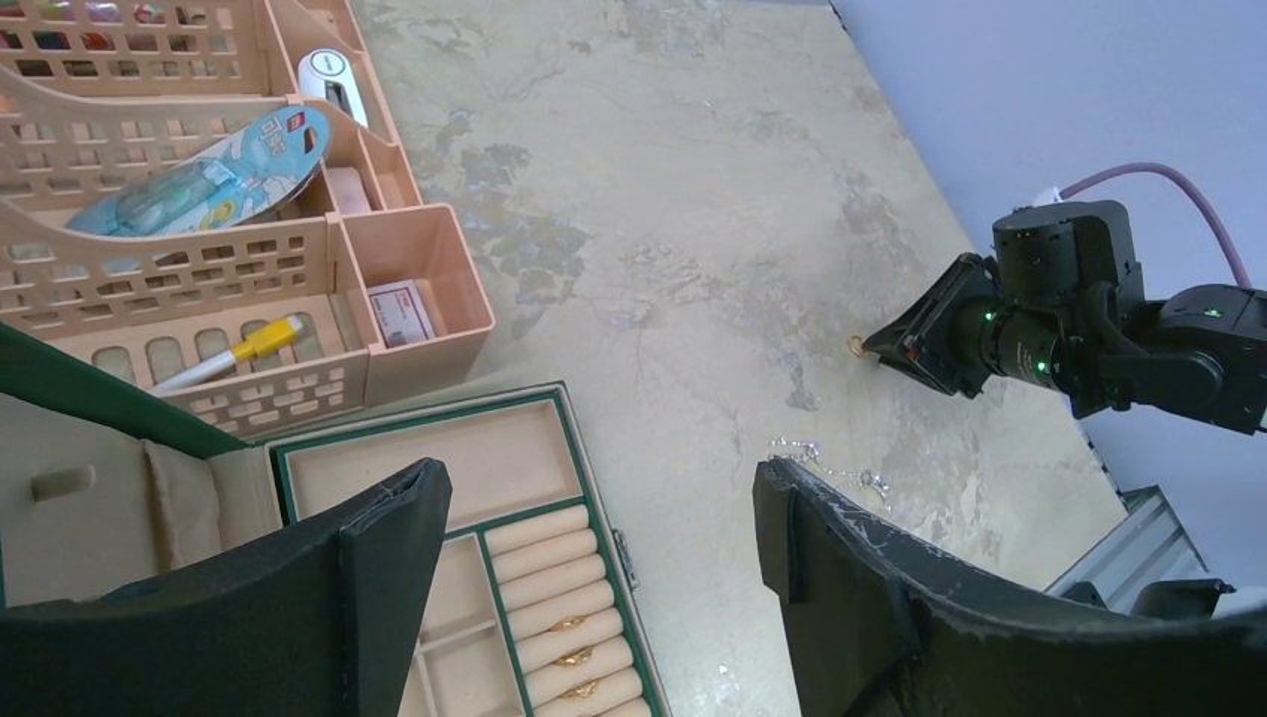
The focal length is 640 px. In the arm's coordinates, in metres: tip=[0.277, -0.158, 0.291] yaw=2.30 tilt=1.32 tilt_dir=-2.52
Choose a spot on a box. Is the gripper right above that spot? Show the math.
Box: at (529, 638)
Spot straight below the gripper: (451, 595)
Gap right in the picture ≈ 0.042 m
Gap up in the picture ≈ -0.020 m
Picture right, in the arm's axes = (cos(yaw), sin(yaw)) = (cos(2.30), sin(2.30)) = (-0.666, 0.746)
Picture up, in the arm's axes = (-sin(yaw), cos(yaw)) = (-0.746, -0.666)
Move = gap right × picture right + gap up × picture up = 0.042 × (-0.666, 0.746) + (-0.020) × (-0.746, -0.666) = (-0.013, 0.045) m
Goal = tip + move = (0.277, -0.158) + (-0.013, 0.045) = (0.264, -0.113) m
Distance to move = √((-0.013)² + 0.045²) = 0.047 m
Lined up (within 0.02 m)? 0.047 ≥ 0.02, so no
